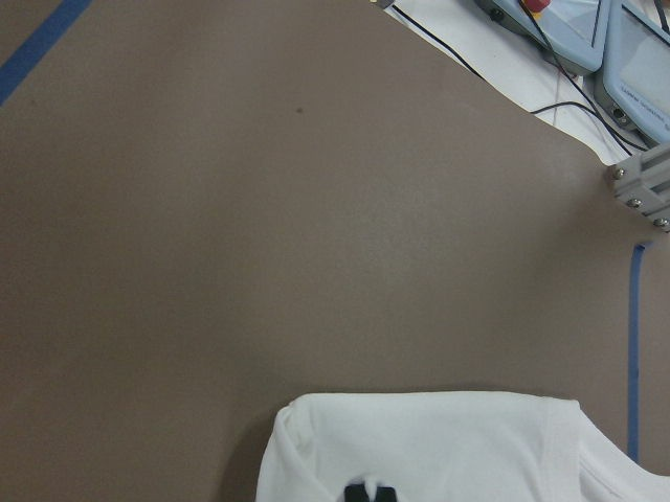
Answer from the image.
Compute the depth of the point at <652, 461> in camera coordinates. Give it in centimeters. Reply in plain English.
=> The point at <652, 461> has a depth from the camera of 30.9 cm.
The point at <272, 322> is how far from the camera in centimeters? Reply in plain English.
=> In this image, the depth of the point at <272, 322> is roughly 22.7 cm.
Does the camera see the point at <239, 44> at a greater distance than the point at <332, 380>? (yes/no)
=> yes
Could you tell me how far apart the point at <332, 380> and the point at <343, 259> really are in centimeters? Reply in plain English.
=> The distance separating the point at <332, 380> and the point at <343, 259> is roughly 6.2 cm.
